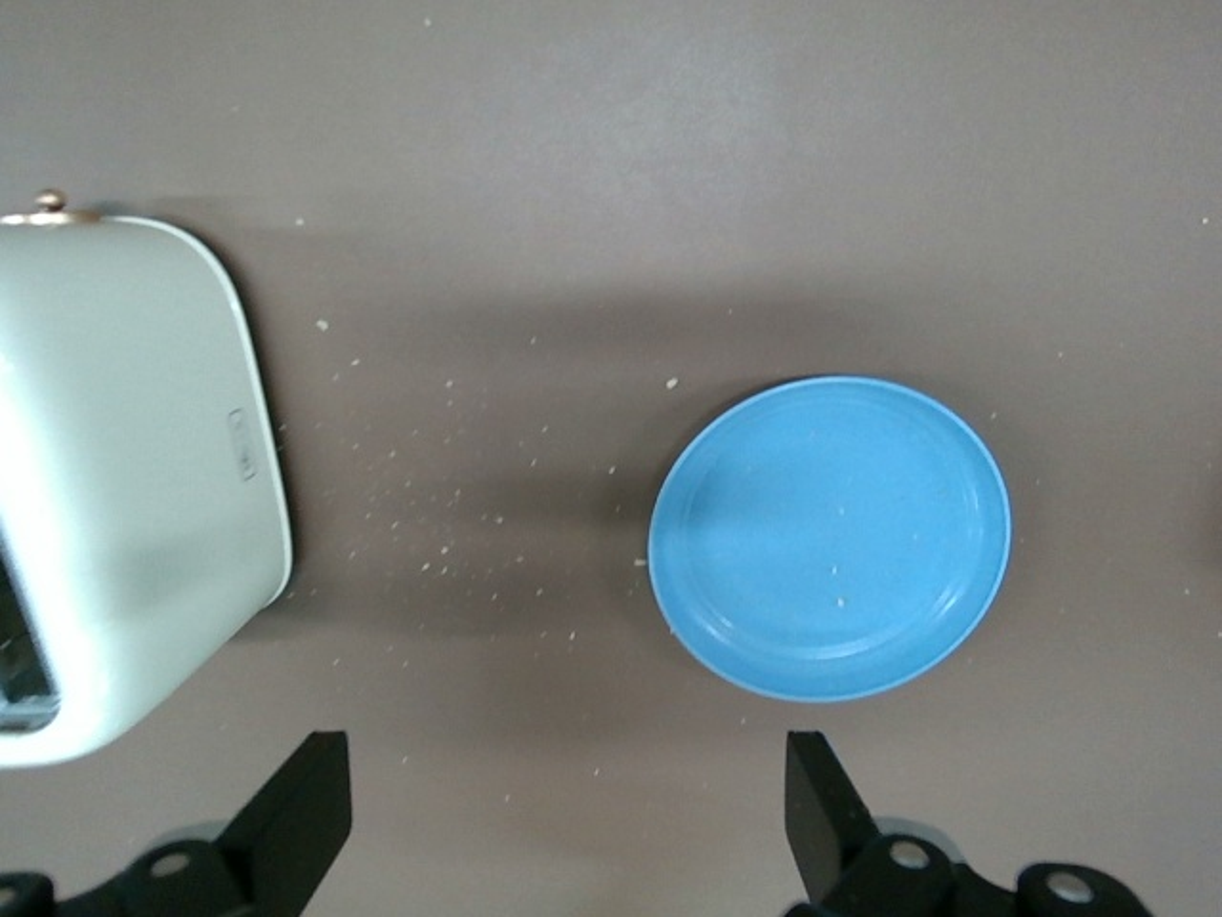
x, y, z in cm of the white toaster relative to the camera (x right, y down, z forward)?
(-20.4, 3.3, 31.8)
